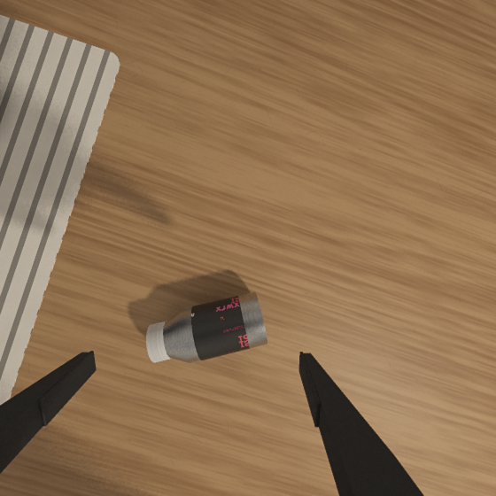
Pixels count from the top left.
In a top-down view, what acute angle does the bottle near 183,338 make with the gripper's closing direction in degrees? 12
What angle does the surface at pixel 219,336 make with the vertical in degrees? 89
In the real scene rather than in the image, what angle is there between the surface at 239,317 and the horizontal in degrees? 25
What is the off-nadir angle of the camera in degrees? 5
